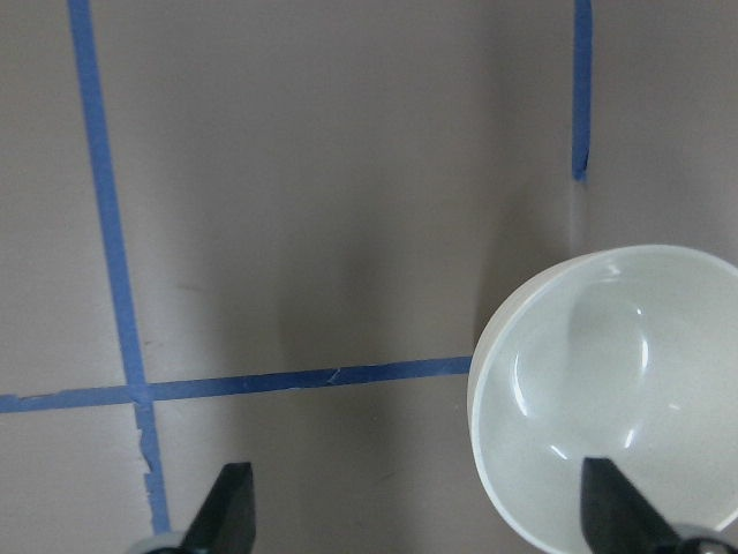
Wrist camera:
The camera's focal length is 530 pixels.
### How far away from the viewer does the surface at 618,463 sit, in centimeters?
Looks like 30.6cm.

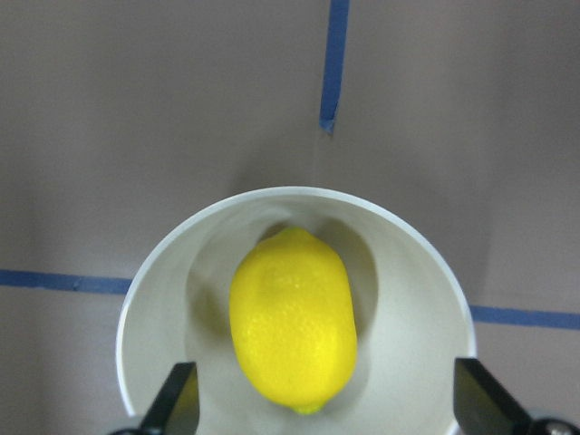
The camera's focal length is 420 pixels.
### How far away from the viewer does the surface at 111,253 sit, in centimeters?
Looks like 24.6cm.

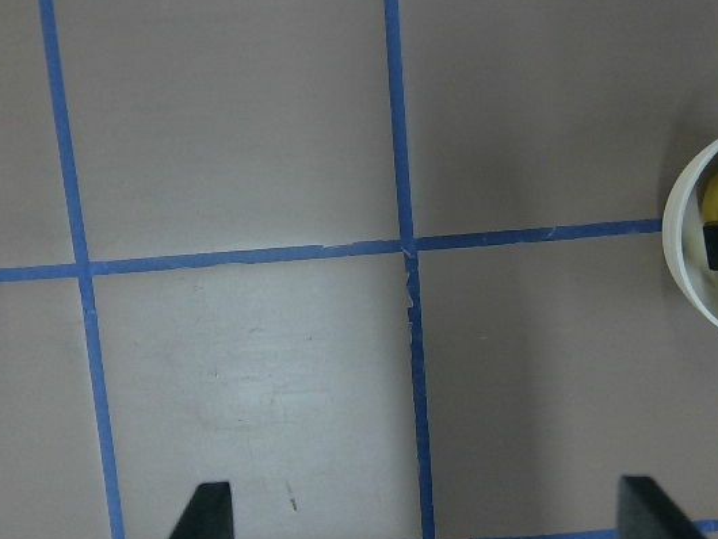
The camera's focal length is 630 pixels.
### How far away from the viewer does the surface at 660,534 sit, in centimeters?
Looks like 12.1cm.

